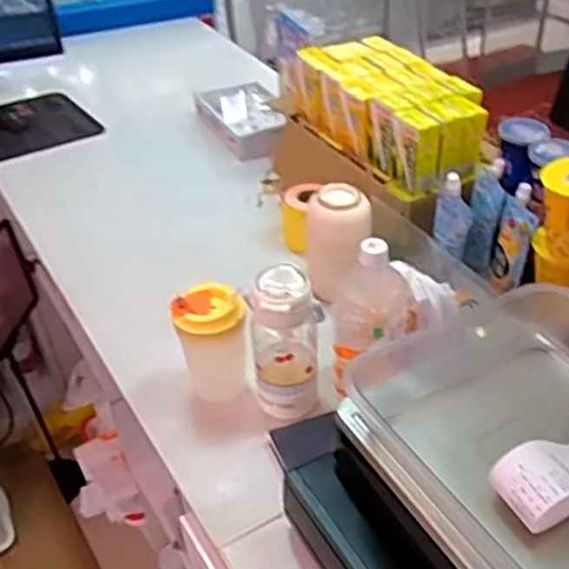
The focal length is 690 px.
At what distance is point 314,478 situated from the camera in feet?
2.149

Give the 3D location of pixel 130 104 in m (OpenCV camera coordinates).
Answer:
(-0.307, -0.359, 1.519)

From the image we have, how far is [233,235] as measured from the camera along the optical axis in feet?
3.846

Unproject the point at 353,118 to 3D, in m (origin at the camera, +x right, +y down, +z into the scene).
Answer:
(0.109, -0.251, 1.099)

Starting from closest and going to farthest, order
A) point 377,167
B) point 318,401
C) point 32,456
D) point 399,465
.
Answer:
point 399,465 < point 318,401 < point 377,167 < point 32,456

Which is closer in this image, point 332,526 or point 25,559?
point 332,526

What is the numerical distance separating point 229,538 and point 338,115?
690mm

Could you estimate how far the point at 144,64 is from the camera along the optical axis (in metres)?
1.652

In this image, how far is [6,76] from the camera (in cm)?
159.2

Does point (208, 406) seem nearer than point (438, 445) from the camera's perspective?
No

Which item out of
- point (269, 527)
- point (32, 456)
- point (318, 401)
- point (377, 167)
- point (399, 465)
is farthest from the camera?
point (32, 456)

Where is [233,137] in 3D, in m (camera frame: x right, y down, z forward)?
(-0.089, -0.266, 1.350)

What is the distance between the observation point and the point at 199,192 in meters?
1.259

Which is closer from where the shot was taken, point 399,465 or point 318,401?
point 399,465

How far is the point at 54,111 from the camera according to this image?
146.6 centimetres

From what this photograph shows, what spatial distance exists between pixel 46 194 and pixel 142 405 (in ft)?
1.722

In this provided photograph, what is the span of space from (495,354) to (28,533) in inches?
48.17

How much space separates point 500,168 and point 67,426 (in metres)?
1.104

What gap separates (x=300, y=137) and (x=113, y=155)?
381mm

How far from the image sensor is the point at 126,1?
182.8 cm

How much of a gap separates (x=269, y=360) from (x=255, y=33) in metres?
2.070

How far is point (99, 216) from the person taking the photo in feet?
3.880

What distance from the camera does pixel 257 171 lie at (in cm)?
128.3
